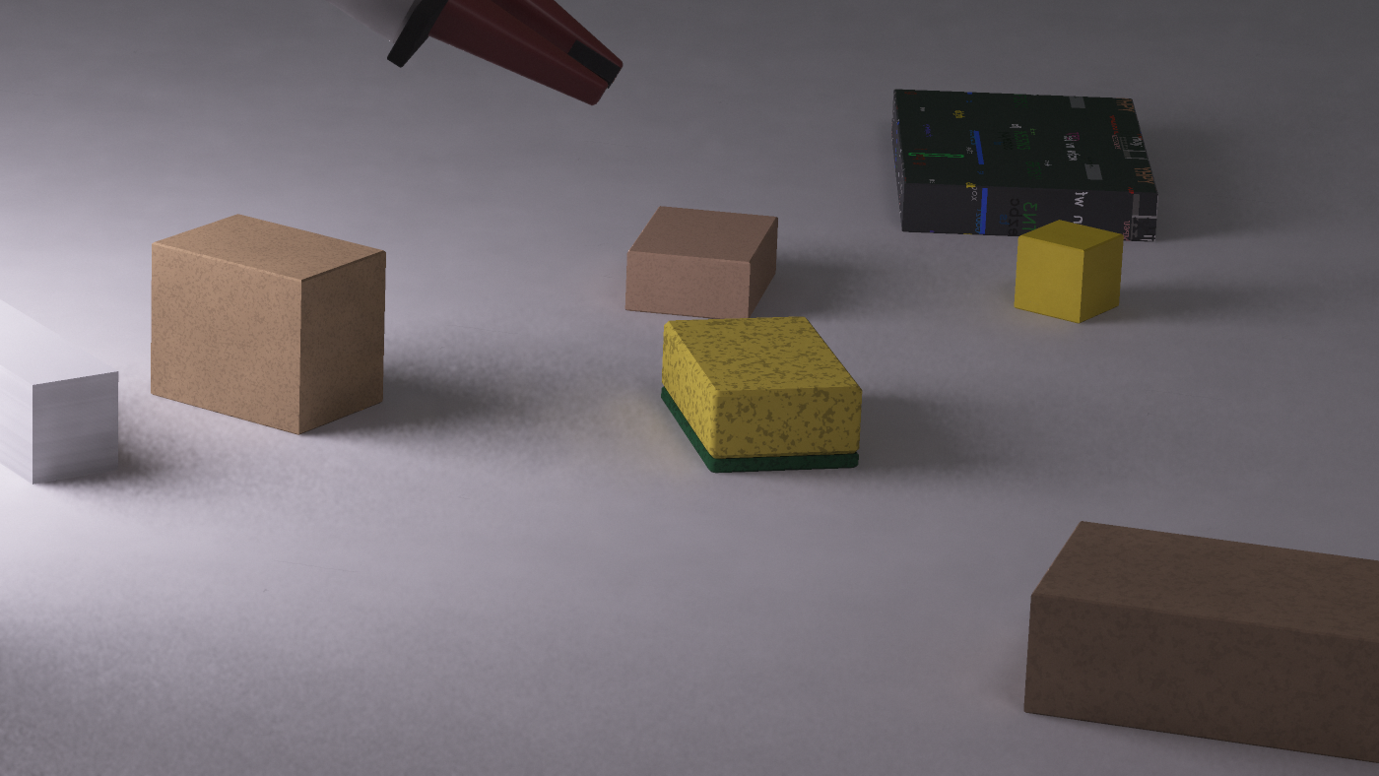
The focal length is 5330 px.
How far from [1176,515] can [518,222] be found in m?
0.470

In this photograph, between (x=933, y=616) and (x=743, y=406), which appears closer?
(x=933, y=616)

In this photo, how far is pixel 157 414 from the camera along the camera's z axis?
2.243m

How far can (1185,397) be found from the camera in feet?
7.607

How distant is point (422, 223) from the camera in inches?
99.23

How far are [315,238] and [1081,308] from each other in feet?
1.209

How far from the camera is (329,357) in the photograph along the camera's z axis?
223.0 centimetres

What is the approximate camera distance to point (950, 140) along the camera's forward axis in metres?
2.603

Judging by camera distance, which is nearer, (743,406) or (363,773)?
(363,773)

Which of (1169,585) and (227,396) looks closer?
(1169,585)

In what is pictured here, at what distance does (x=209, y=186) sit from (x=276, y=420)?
14.05 inches

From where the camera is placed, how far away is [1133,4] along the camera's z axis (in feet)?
9.747

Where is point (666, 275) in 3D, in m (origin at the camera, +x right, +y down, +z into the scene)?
(-0.010, -0.051, 2.395)

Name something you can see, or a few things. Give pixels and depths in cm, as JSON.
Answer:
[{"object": "sponge", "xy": [760, 394], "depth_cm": 219.3}, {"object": "block", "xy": [1069, 271], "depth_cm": 240.7}]

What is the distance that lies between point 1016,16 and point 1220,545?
3.177 ft

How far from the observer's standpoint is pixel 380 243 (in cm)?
248.6

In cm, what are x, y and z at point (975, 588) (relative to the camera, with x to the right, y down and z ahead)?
(11.2, 7.8, 208.5)

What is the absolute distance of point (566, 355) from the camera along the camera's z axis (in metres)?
2.339
